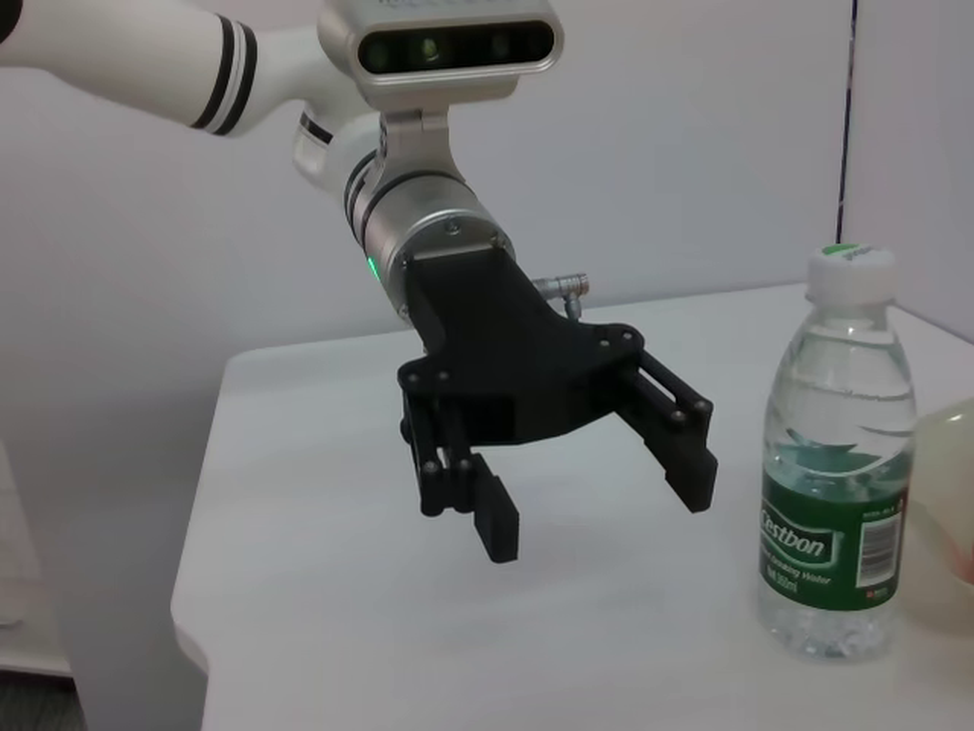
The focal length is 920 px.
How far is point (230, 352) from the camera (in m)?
0.852
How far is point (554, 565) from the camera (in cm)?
48.9
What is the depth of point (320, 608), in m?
0.466
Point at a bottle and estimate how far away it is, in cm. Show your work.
Position in the image: (836, 474)
Opposite edges: (822, 656), (853, 245)
Apparent size = √((853 − 822)² + (656 − 245)²) = 412 px
Real size ≈ 17.8 cm
Depth = focal length × real size / apparent size = 920 × 17.8 / 412 = 39.7 cm
